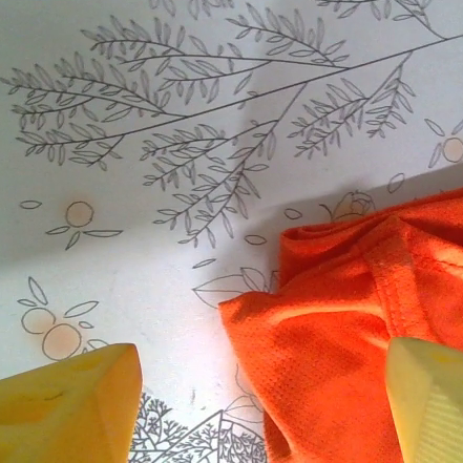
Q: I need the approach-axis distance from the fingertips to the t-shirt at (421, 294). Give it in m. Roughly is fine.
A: 0.04
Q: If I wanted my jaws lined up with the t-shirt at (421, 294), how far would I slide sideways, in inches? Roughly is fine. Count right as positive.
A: 2
